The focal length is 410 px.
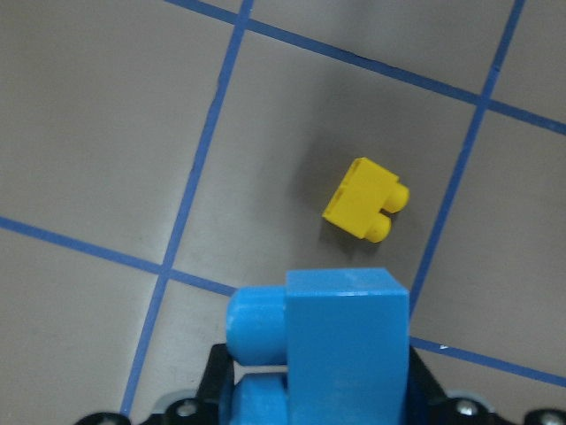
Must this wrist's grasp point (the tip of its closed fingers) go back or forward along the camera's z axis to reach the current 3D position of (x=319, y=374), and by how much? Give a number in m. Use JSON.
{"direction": "back", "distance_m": 0.035}

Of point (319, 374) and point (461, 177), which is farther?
point (461, 177)

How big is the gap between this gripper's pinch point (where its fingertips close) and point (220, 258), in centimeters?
24.4

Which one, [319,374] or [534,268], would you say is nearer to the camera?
[319,374]

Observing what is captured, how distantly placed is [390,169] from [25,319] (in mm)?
376

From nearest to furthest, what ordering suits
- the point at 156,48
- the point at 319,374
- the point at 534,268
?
the point at 319,374 → the point at 156,48 → the point at 534,268

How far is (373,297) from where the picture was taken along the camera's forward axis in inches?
4.87

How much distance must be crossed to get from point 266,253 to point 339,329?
0.271m

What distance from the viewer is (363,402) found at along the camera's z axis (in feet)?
0.365

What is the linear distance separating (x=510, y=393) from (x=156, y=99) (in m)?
0.455

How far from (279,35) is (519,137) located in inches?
9.73

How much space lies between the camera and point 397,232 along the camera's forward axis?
0.397 meters

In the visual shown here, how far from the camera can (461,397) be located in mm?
110

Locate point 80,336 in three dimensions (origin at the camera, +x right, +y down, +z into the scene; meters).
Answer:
(-0.196, 0.117, 0.393)

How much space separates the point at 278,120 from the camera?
382 mm

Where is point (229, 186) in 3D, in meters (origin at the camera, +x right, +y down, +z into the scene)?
(-0.053, -0.026, 0.386)

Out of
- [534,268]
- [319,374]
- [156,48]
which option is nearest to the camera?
[319,374]

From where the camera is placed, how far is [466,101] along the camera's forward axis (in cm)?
38.8

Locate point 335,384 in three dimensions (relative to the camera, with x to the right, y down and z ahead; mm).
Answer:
(15, 52, 125)

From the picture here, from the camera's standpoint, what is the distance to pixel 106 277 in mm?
389

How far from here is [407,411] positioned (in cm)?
12.3

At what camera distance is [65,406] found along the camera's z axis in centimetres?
39.9

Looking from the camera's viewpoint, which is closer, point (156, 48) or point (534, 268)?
point (156, 48)

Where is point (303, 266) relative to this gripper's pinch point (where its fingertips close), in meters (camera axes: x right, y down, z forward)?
(0.005, -0.007, 0.236)

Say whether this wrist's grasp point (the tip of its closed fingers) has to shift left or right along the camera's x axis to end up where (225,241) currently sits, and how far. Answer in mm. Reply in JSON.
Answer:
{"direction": "left", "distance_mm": 70}

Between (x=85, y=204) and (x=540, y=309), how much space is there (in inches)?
17.96

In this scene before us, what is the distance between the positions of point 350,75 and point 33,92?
29.0 centimetres
